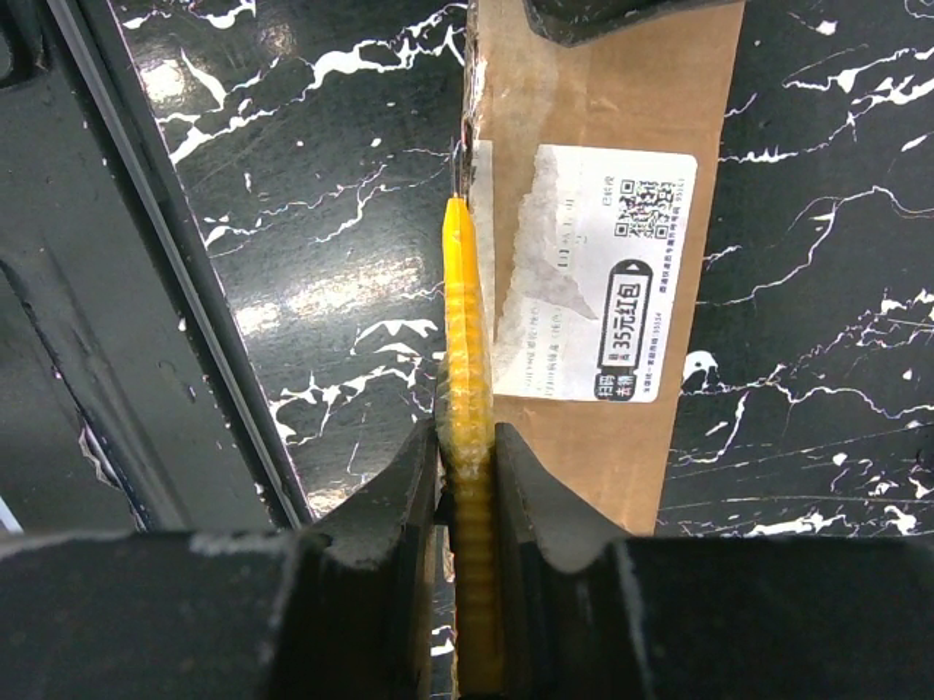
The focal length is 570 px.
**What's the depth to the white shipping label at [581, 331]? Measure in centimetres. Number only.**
17.4

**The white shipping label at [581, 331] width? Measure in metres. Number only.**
0.049

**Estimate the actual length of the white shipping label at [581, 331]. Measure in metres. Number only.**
0.075

